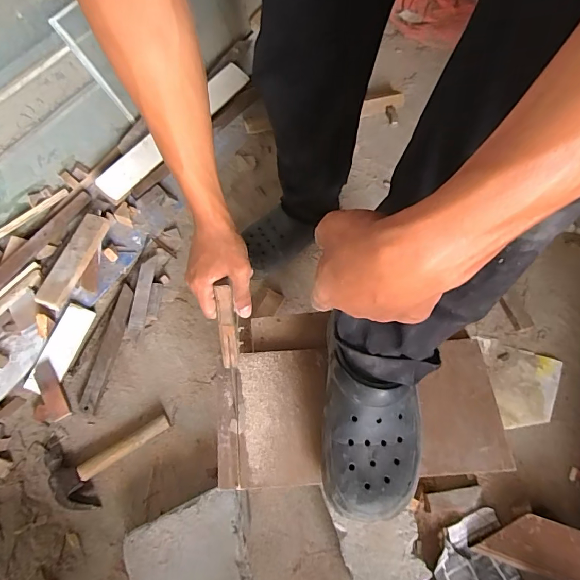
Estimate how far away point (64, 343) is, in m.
0.807
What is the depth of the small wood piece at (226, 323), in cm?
48.7
